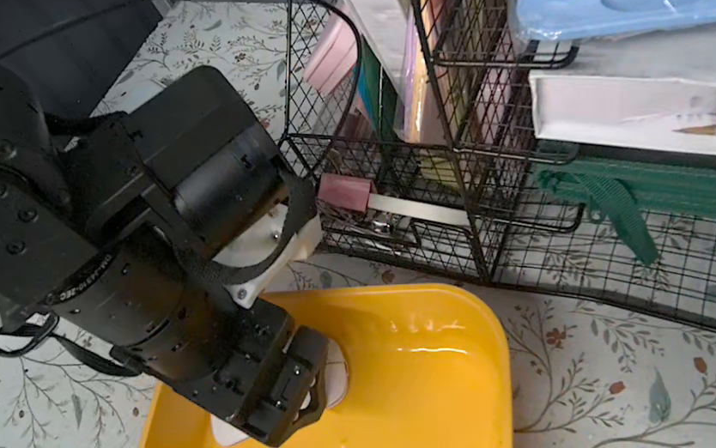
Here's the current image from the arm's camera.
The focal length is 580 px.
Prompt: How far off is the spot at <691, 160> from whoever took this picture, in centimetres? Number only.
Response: 27.6

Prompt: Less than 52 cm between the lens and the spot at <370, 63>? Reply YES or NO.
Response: YES

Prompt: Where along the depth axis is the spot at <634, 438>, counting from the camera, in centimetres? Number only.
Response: 34.7

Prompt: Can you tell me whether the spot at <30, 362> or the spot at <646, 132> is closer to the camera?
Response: spot at <646, 132>

